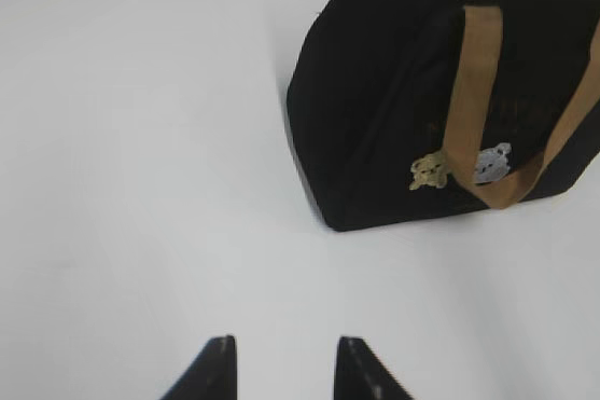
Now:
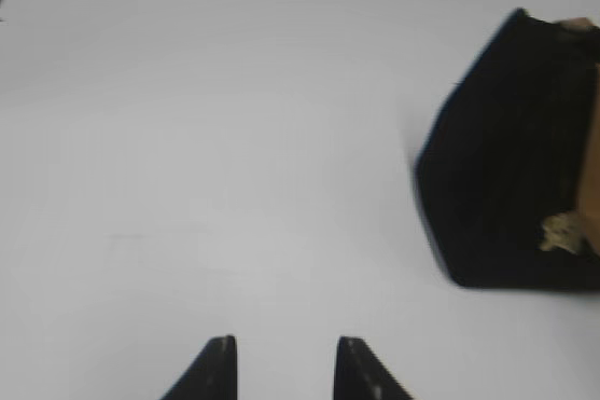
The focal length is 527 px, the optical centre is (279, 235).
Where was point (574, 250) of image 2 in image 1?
[441, 185]
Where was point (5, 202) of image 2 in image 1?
out of view
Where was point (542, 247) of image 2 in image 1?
[411, 187]
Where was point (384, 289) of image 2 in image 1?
[260, 249]
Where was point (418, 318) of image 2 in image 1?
[298, 276]
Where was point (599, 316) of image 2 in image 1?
[468, 237]
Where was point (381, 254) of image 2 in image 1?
[255, 208]
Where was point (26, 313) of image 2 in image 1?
out of view
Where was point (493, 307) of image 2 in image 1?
[370, 248]
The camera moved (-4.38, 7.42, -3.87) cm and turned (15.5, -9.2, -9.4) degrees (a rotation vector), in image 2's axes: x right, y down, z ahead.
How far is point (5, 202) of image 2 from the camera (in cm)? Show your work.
Same point in image 1: out of view, so can't triangulate
Depth ~ 44.2 cm
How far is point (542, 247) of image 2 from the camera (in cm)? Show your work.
Same point in image 1: (411, 187)
Lens distortion: small
Corrected for the turn = (411, 187) rotated by (-15.5, 9.2, 9.4) degrees = (504, 363)
Disparity in y = 363 - 247 = 116 px
Pixels from centre = 363 - 235 = 128 px
Depth = (focal length * move down - pixels from centre * move ahead) / disparity = (527 * 7.42 - 128 * (-3.87)) / 116 = (3910.34 - (-495.36)) / 116 = 4405.7 / 116 = 38.0 cm
